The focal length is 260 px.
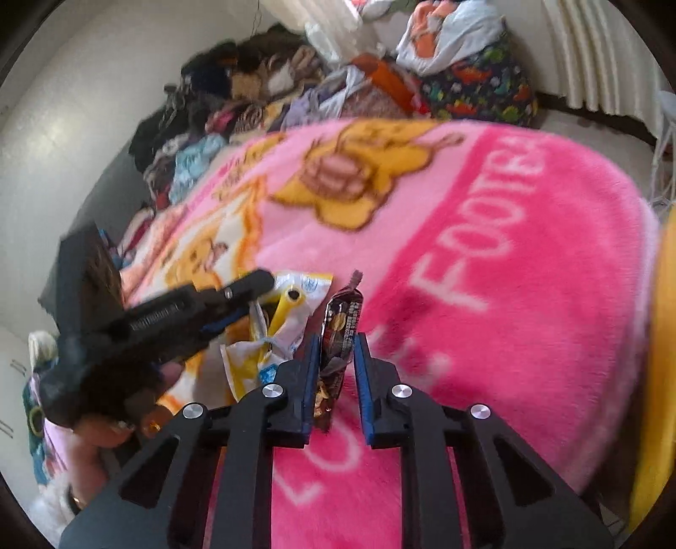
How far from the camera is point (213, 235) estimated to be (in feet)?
1.214

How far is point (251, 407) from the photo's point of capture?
0.224ft

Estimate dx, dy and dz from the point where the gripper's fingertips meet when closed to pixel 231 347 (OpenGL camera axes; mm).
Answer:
(-66, -8, -19)

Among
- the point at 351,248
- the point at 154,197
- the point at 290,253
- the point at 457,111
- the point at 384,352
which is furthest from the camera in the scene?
the point at 154,197

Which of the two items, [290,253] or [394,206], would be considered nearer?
[394,206]

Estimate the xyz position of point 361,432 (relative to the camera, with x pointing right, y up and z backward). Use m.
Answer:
(0.013, -0.082, -0.119)

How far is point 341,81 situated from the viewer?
41.39 inches

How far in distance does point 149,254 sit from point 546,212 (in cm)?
81.8

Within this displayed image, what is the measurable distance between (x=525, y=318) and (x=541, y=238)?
0.055 m

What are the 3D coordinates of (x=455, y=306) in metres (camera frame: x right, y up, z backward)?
(0.066, -0.016, -0.133)

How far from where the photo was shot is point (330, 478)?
0.356 ft

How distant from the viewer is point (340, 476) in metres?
0.108

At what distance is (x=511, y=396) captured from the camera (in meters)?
0.092

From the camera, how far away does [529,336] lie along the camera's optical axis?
101 millimetres

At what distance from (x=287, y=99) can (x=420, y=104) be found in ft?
2.604

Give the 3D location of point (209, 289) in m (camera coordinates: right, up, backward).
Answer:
(-0.074, -0.007, -0.138)

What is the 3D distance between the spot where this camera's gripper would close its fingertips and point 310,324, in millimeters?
50

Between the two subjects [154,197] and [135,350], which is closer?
[135,350]

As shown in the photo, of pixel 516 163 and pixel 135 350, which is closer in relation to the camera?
pixel 135 350

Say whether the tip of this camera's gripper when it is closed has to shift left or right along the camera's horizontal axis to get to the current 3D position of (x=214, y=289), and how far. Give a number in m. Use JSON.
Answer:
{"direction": "left", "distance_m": 0.073}

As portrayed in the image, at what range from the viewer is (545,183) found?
134mm

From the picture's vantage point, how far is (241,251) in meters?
0.277

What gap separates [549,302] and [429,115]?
4.850 ft

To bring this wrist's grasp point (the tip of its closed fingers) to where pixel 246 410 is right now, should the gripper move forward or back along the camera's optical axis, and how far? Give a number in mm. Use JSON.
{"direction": "back", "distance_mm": 62}

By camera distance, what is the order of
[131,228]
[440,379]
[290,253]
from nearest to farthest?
[440,379] → [290,253] → [131,228]

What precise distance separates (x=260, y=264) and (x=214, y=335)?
91 millimetres

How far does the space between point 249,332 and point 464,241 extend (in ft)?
0.562
